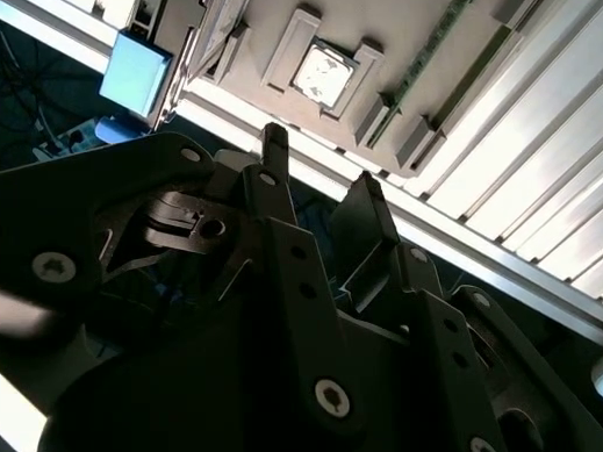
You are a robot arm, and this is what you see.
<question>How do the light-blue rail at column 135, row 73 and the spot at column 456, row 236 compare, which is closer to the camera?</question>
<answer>Closer: the light-blue rail at column 135, row 73</answer>
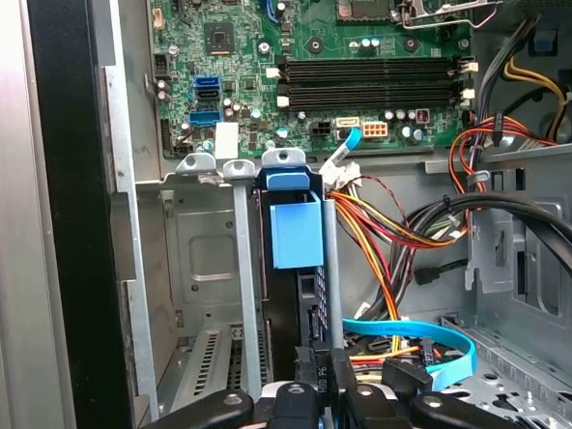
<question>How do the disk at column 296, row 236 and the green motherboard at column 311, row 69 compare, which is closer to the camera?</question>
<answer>Closer: the disk</answer>
